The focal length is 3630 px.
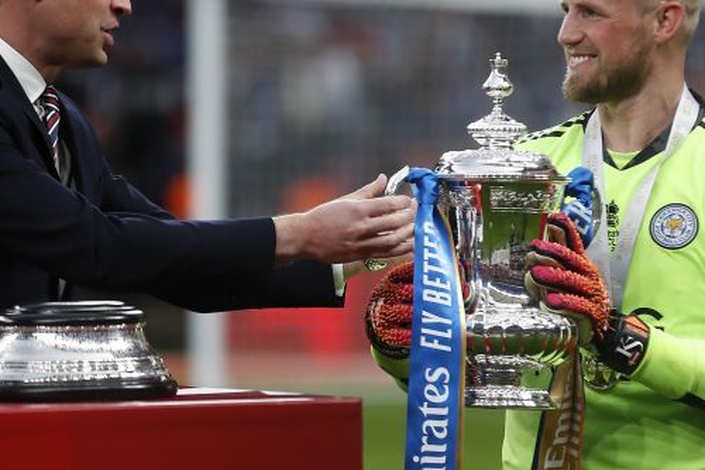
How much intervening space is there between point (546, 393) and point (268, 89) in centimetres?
1721

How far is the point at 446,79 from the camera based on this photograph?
22.6 m

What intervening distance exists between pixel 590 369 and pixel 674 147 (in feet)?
1.44

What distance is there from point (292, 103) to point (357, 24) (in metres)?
0.77

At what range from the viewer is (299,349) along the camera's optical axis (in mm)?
23176

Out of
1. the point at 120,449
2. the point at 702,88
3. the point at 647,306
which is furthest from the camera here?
the point at 702,88

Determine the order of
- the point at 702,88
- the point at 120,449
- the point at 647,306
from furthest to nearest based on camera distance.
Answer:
1. the point at 702,88
2. the point at 647,306
3. the point at 120,449

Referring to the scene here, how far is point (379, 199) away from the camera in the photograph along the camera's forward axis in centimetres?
576

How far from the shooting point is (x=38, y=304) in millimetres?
5299

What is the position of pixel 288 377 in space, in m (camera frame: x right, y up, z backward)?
(-0.41, -0.92, -23.46)

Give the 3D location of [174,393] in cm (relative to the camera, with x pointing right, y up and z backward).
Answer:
(-26, -23, -537)

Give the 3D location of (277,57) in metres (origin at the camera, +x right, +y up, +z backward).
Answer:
(-0.47, 1.11, -22.69)

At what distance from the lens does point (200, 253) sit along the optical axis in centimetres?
570

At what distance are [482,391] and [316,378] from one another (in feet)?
59.2

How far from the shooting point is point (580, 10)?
19.8 ft

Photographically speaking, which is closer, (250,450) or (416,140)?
(250,450)

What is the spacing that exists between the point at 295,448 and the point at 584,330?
46 centimetres

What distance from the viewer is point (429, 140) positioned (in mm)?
22538

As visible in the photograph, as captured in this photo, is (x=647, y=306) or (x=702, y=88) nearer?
(x=647, y=306)

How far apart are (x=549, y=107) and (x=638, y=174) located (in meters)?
15.6

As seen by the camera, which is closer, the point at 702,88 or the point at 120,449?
the point at 120,449

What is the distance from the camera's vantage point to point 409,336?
222 inches

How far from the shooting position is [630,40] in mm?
6002
